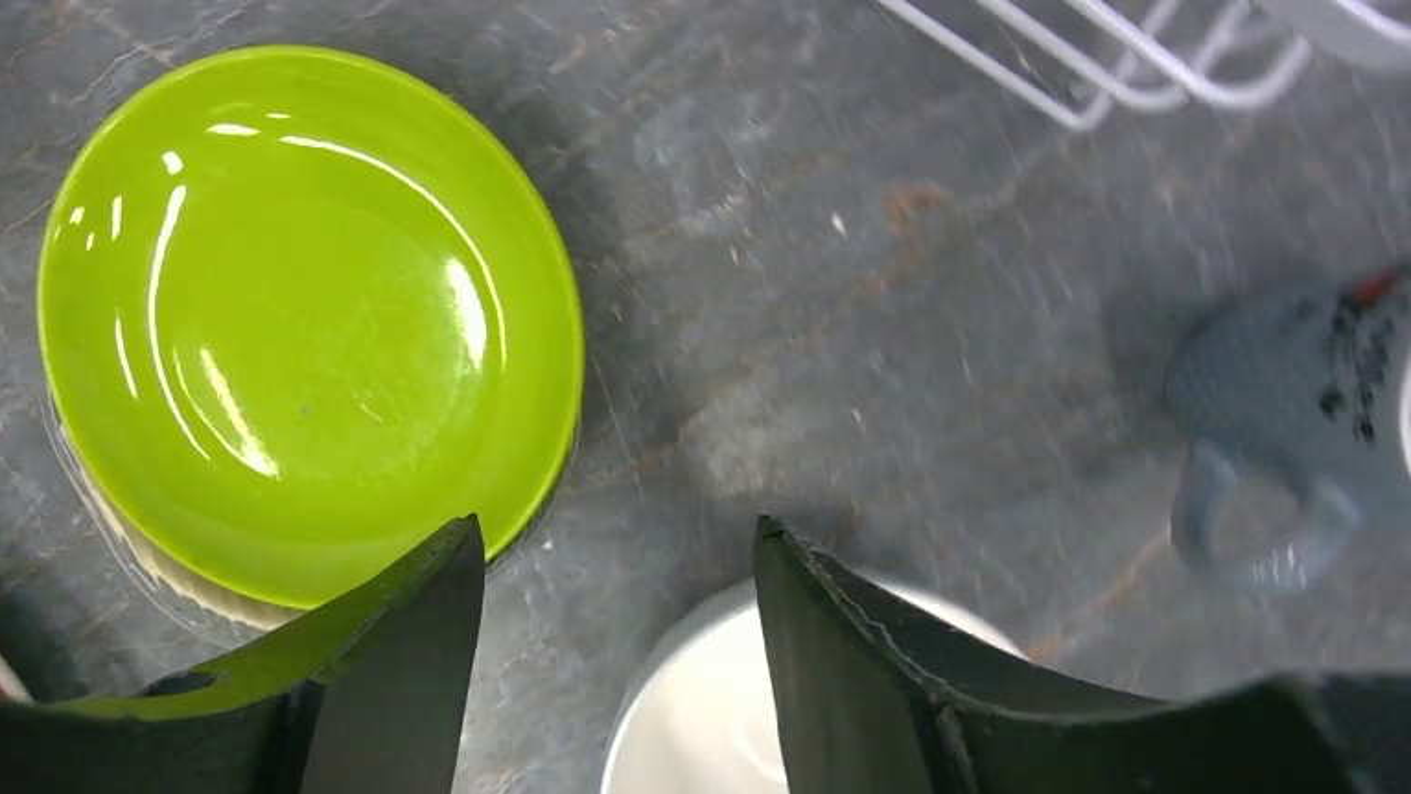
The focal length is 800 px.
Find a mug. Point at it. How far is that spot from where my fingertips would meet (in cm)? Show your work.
Where the fingertips would meet: pixel (617, 534), depth: about 15.0 cm
Mug: pixel (1288, 382), depth: about 18.8 cm
Ahead = object depth - fingertip depth = 18.8 - 15.0 = 3.8 cm
Right of the fingertips: about 15.9 cm
Down from the fingertips: about -3.2 cm
Distance = sqrt(ahead^2 + right^2 + down^2) = sqrt(3.8^2 + 15.9^2 + (-3.2)^2) = 16.7 cm
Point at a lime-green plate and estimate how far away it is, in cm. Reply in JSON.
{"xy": [312, 304], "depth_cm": 22.6}
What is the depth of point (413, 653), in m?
0.100
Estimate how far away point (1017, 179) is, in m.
0.241
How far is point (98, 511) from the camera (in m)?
0.251
